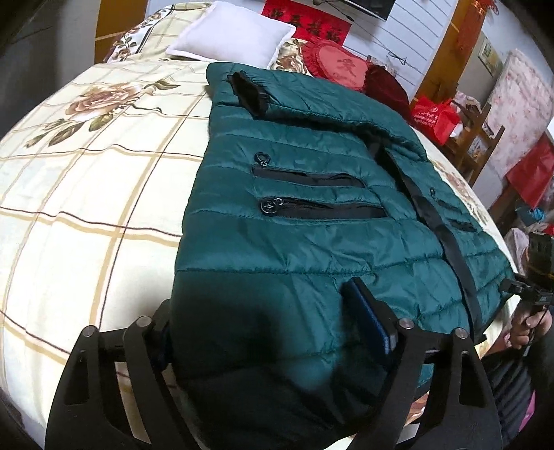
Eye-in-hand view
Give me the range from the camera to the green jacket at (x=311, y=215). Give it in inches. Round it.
Close to 6 inches.
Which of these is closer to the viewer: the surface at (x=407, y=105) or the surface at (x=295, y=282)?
I'd say the surface at (x=295, y=282).
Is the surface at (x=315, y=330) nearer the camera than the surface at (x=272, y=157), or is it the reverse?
Pretty sure it's the surface at (x=315, y=330).
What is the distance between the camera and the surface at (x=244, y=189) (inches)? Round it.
6 inches from the camera.
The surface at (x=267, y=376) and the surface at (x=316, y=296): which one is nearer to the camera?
The surface at (x=267, y=376), by the look of it.
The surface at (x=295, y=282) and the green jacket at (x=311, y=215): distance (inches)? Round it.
Best guess: 2 inches.
